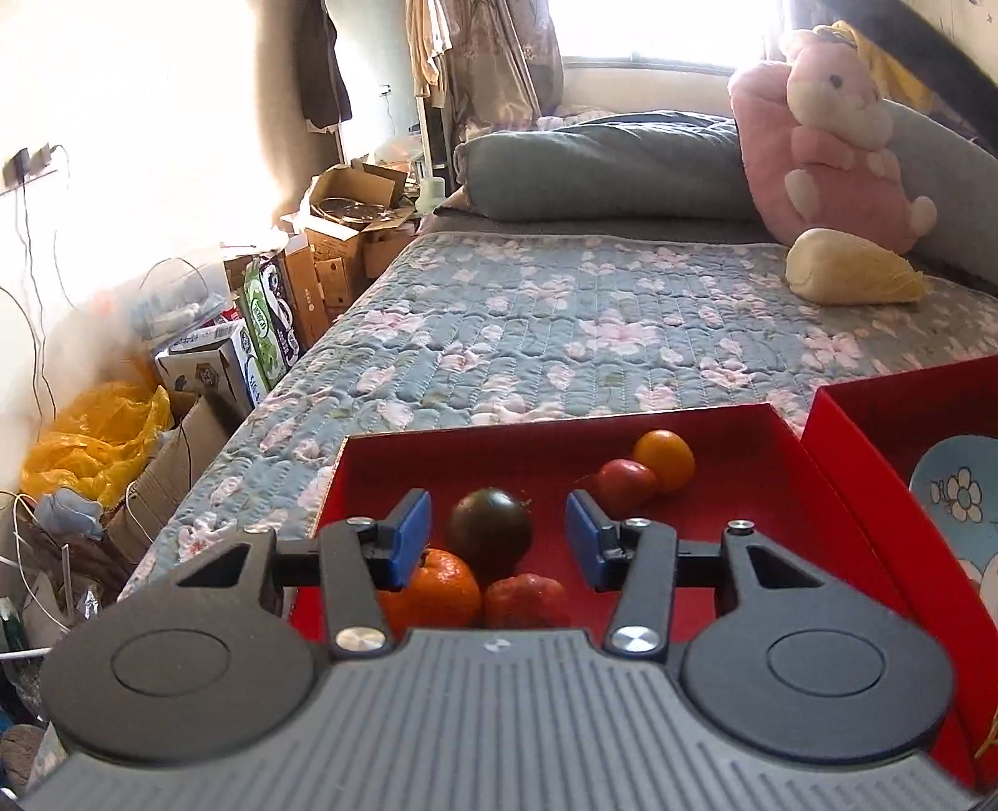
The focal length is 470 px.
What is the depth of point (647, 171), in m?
0.627
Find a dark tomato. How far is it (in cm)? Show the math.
Position in the image: (492, 526)
Endpoints: (461, 499), (519, 561)
Size in pixels = √((519 - 461)² + (561 - 499)²) = 85 px
True size ≈ 3.6 cm
Depth = focal length · true size / size in pixels = 470 · 3.6 / 85 = 19.9 cm
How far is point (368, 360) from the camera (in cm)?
36.7
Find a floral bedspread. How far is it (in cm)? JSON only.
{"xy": [561, 325], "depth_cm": 39.7}
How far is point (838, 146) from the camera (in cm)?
44.7
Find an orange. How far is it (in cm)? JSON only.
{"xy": [666, 458], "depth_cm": 22.1}
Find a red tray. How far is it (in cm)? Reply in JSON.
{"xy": [400, 455], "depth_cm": 24.0}
